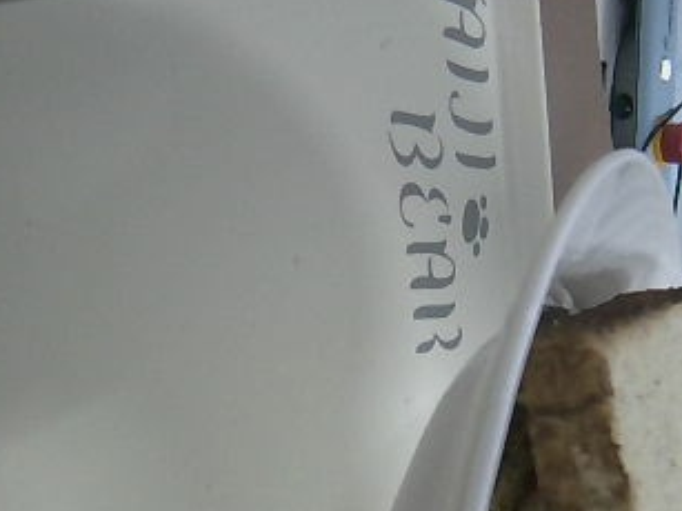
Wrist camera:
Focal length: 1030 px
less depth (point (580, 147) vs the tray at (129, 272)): the tray at (129, 272)
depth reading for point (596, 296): 9.5 inches
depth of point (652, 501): 7.1 inches
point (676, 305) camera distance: 8.2 inches
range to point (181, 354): 9.6 inches
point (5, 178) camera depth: 8.0 inches
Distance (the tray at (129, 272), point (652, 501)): 4.7 inches
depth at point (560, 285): 9.2 inches
